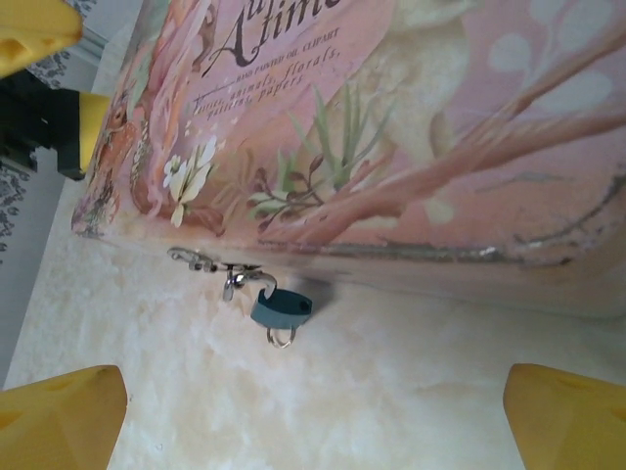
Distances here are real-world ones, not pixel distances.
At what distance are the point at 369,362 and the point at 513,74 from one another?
12.9cm

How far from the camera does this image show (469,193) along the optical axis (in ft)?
0.203

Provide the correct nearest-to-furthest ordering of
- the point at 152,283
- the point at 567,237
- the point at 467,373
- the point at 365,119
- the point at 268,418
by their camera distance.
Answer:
1. the point at 567,237
2. the point at 365,119
3. the point at 467,373
4. the point at 268,418
5. the point at 152,283

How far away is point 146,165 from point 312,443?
0.142 metres

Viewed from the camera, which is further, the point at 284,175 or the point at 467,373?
the point at 467,373

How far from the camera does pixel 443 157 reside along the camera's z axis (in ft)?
0.220

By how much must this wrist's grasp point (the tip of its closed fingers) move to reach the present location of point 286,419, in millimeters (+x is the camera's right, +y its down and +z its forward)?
(-14, 52, 92)

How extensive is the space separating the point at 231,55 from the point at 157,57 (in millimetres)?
73

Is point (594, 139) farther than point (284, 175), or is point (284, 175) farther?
point (284, 175)

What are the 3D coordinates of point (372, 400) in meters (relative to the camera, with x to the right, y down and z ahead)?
(0.024, 0.066, 0.158)

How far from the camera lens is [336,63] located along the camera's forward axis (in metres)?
0.094

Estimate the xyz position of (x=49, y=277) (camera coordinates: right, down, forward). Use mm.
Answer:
(-359, 52, 519)

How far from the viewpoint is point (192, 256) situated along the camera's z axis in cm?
13.2

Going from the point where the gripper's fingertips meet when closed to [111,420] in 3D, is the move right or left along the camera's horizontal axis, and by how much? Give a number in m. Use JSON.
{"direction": "left", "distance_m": 0.047}

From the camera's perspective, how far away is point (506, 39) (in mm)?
65

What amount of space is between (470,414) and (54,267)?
560mm

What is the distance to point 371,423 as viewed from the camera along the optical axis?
0.155 metres

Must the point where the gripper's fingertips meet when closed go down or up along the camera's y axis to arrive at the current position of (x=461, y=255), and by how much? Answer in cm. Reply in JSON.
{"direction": "up", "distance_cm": 3.3}

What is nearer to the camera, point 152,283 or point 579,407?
point 579,407

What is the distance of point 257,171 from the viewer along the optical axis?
10.5 cm

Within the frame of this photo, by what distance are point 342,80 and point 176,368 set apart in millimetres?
231

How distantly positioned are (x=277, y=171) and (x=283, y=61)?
37 millimetres

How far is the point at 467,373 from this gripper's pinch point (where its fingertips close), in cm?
7.0

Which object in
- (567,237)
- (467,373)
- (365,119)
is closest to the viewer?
(567,237)

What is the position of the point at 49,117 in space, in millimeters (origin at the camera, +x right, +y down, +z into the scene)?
(-180, -83, 259)

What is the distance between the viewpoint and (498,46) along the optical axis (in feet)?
0.215

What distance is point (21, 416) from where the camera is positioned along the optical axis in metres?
0.068
